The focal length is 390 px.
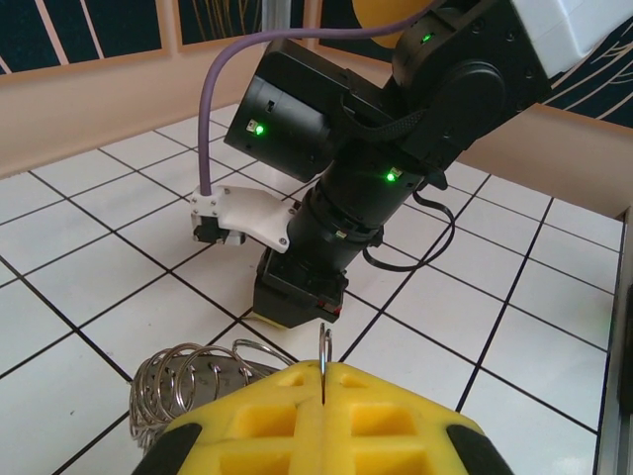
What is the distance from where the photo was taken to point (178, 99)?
2.396 feet

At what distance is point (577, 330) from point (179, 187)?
19.77 inches

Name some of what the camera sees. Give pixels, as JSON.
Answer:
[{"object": "keyring", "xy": [323, 348]}]

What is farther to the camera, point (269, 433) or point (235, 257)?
point (235, 257)

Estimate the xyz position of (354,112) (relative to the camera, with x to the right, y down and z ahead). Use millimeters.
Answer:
(23, -72, 222)

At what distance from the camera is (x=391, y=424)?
7.2 cm

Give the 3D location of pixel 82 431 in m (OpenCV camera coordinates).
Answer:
(-0.166, 0.137, 0.277)

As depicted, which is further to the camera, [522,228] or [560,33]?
[522,228]

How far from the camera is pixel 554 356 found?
0.369 m

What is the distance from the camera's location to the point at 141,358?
1.072ft

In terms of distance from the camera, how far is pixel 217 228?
287 mm

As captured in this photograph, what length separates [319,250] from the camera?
0.276m

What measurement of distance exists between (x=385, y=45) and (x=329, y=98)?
596 mm

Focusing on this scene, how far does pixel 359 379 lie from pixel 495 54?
0.176 m

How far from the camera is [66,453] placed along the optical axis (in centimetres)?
26.5

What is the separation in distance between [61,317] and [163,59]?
0.501 meters

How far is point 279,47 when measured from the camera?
0.695ft
